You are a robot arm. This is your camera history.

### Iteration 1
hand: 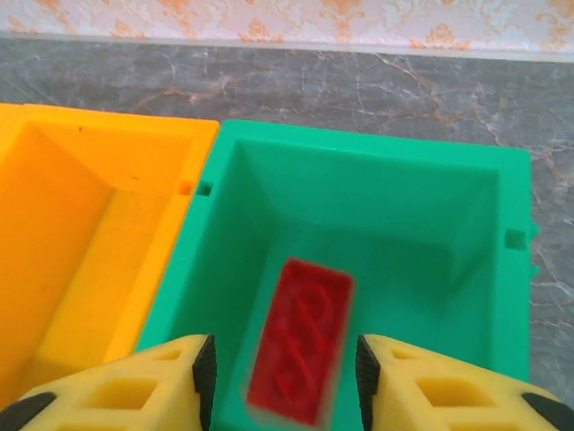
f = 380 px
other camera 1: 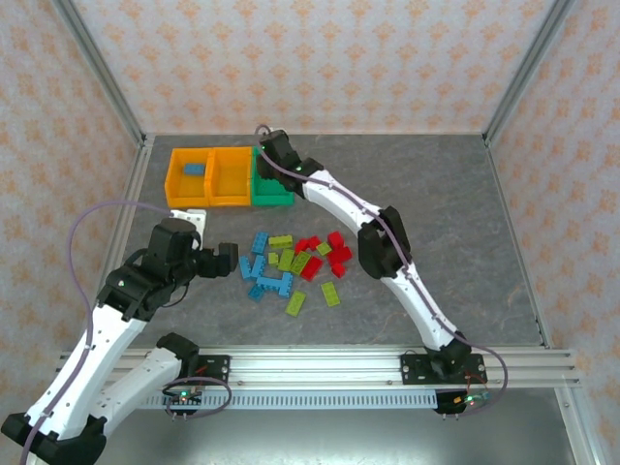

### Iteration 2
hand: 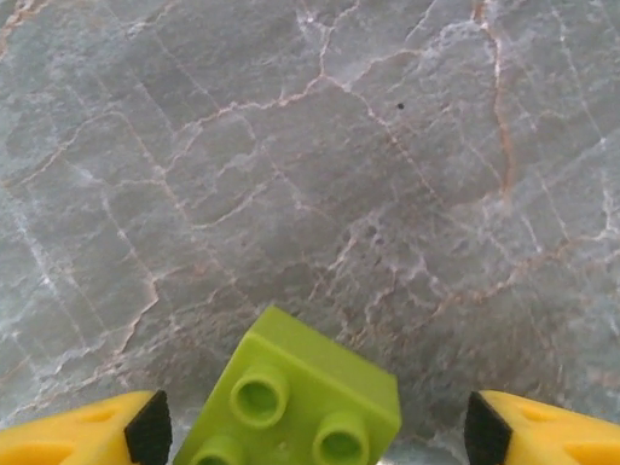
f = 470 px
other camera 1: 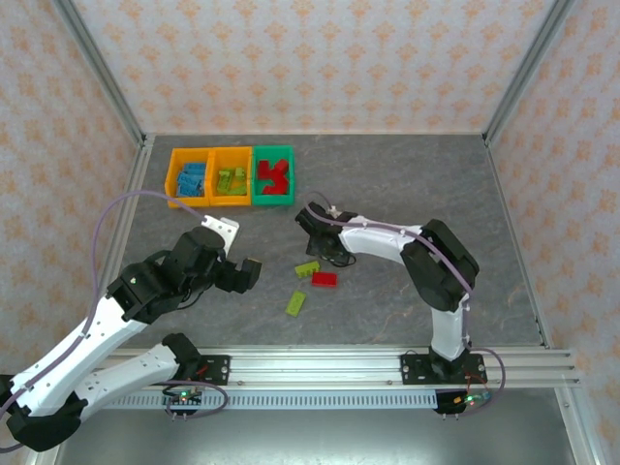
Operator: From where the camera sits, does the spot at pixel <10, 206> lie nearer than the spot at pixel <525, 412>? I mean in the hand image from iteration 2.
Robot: No
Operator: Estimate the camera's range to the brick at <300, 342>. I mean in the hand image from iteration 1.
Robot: The camera is 17.1 cm from the brick at <300, 342>.
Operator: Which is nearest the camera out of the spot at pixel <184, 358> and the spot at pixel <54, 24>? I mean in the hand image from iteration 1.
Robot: Closer: the spot at pixel <184, 358>
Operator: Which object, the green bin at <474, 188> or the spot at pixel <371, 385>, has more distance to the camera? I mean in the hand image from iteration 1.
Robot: The green bin at <474, 188> is the more distant one.
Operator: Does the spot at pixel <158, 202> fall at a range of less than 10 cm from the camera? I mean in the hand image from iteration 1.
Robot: No
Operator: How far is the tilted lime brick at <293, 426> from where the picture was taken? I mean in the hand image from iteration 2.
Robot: I'd say 8.2 cm.
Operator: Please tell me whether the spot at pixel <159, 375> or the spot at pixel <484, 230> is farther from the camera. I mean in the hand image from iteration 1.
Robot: The spot at pixel <484, 230> is further.
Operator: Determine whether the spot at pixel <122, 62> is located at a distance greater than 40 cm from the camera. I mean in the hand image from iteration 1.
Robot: No
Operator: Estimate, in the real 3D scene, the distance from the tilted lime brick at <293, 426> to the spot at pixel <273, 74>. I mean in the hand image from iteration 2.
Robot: Approximately 6.8 cm.
